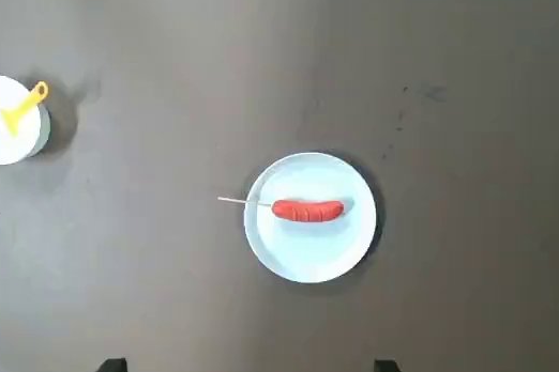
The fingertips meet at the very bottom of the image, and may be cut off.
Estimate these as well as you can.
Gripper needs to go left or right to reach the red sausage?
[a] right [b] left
[a]
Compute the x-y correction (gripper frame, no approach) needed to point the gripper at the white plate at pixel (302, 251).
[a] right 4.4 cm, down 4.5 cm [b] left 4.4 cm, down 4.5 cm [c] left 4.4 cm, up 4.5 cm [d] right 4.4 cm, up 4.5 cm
[a]
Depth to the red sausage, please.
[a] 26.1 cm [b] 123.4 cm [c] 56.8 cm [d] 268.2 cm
[c]
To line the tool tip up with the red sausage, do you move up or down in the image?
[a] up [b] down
[a]
